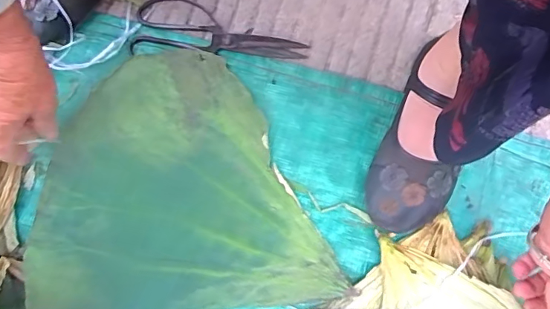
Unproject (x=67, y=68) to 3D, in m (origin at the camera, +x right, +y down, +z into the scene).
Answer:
(-0.232, -0.096, 0.497)

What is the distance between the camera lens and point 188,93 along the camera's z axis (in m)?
0.500

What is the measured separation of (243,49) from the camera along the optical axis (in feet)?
1.729

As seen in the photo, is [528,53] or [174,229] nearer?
[528,53]

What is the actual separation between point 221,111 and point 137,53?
0.124 meters

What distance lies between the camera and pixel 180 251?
47.6 centimetres

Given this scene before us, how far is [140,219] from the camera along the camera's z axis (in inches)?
18.56

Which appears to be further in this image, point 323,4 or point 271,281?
point 323,4

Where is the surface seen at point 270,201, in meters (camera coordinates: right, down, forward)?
(-0.005, 0.051, 0.492)

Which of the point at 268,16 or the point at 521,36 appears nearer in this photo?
the point at 521,36

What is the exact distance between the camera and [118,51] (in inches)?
20.55

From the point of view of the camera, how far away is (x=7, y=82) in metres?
0.371

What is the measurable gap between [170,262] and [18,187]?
18.5 cm

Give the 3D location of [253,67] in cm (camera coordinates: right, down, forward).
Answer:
(-2.5, -10.2, 52.8)

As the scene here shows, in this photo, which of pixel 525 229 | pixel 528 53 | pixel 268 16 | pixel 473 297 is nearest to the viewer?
pixel 528 53

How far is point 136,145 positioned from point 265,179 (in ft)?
0.485

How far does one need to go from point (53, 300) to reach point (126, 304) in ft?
0.221

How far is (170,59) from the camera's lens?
51.6 cm

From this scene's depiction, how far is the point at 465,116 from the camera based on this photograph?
0.298 metres

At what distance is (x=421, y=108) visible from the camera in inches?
18.01

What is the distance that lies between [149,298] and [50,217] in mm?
135

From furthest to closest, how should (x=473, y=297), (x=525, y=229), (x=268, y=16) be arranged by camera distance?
(x=268, y=16), (x=525, y=229), (x=473, y=297)

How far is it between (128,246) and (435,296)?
0.307 metres
